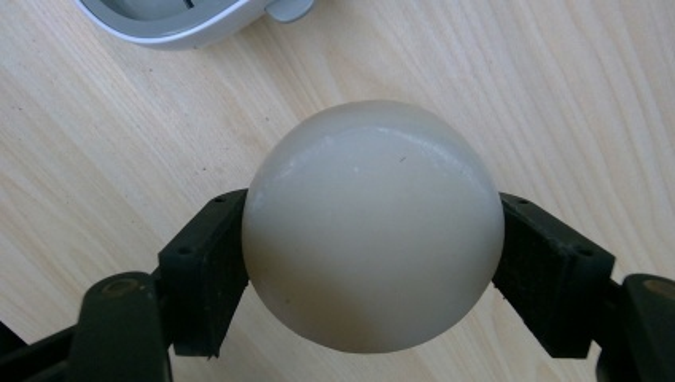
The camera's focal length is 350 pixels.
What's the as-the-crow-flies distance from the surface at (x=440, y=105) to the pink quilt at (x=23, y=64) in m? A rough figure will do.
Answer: Not in the image.
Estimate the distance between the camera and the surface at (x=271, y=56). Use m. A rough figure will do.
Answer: 0.17
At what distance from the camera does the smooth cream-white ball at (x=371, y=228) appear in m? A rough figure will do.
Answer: 0.08
